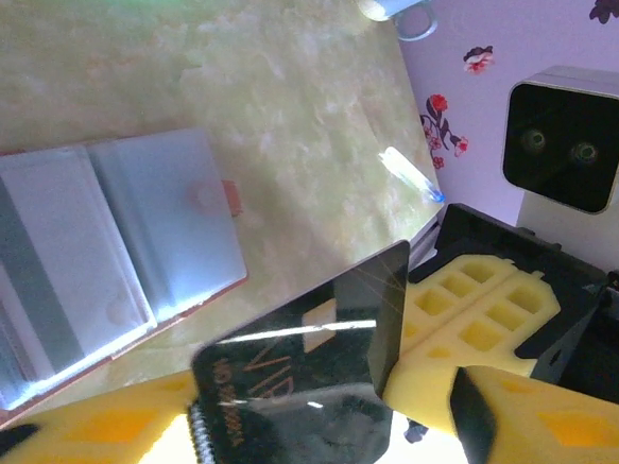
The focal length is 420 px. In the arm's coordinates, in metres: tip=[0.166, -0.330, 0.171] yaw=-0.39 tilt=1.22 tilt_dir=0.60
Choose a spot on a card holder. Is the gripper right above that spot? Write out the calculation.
Card holder: pixel (114, 233)
Going straight down, the gripper lands at: (51, 371)
Gap right in the image ≈ 0.010 m
Gap up in the image ≈ 0.065 m
Image right, in the arm's axes = (cos(yaw), sin(yaw)) = (cos(-0.39), sin(-0.39)) = (0.925, -0.380)
Image up, in the arm's axes = (-sin(yaw), cos(yaw)) = (0.380, 0.925)
Move = gap right × image right + gap up × image up = 0.010 × (0.925, -0.380) + 0.065 × (0.380, 0.925) = (0.034, 0.056) m
Target = tip + move = (0.166, -0.330) + (0.034, 0.056) = (0.200, -0.274) m
Distance to move = √(0.034² + 0.056²) = 0.066 m
Lined up (within 0.02 m)? 0.066 ≥ 0.02, so no
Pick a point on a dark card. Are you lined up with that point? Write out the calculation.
Dark card: pixel (303, 368)
Going straight down, the gripper lands at: (51, 371)
Gap right in the image ≈ -0.011 m (measured in the arm's xy plane; from this camera angle, the point appears right of the landing spot)
Gap up in the image ≈ -0.004 m
Image right, in the arm's axes = (cos(yaw), sin(yaw)) = (cos(-0.39), sin(-0.39)) = (0.925, -0.380)
Image up, in the arm's axes = (-sin(yaw), cos(yaw)) = (0.380, 0.925)
Move = gap right × image right + gap up × image up = -0.011 × (0.925, -0.380) + (-0.004) × (0.380, 0.925) = (-0.012, 0.000) m
Target = tip + move = (0.166, -0.330) + (-0.012, 0.000) = (0.154, -0.330) m
Distance to move = √((-0.012)² + 0.000²) = 0.012 m
Lined up (within 0.02 m)? 0.012 < 0.02, so yes
